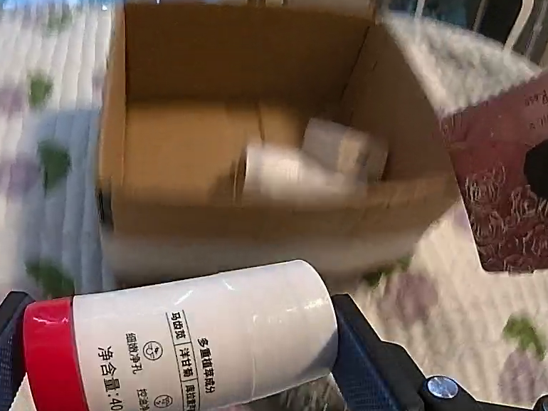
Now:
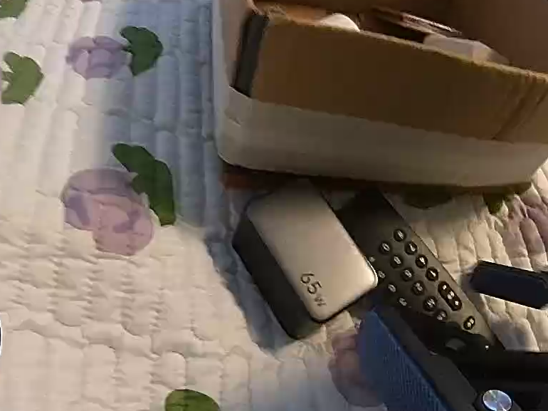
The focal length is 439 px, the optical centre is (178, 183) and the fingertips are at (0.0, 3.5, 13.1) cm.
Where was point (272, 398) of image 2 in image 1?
out of view
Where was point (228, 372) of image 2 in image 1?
out of view
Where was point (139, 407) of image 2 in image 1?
out of view
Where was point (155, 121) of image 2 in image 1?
[62, 234]
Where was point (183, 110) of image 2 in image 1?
[86, 222]
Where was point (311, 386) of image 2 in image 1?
out of view
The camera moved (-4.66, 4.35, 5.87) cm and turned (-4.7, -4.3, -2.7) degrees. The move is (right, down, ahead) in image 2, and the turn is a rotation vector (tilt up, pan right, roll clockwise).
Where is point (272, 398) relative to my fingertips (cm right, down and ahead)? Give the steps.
Same point in image 1: out of view, so can't triangulate
Depth by eye: about 17.2 cm
Right of the camera: about 4.1 cm
Down from the camera: about 9.4 cm
Offset = (right, down, depth) - fingertips = (4.1, 9.4, 17.2) - (0.0, 3.5, 13.1) = (4.1, 5.9, 4.1) cm
Between the fingers? no
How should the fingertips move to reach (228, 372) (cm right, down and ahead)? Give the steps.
Same point in image 1: out of view, so can't triangulate
Depth by eye: about 17.7 cm
Right of the camera: about 2.2 cm
Down from the camera: about 8.2 cm
Offset = (right, down, depth) - fingertips = (2.2, 8.2, 17.7) - (0.0, 3.5, 13.1) = (2.2, 4.7, 4.6) cm
Between the fingers? no
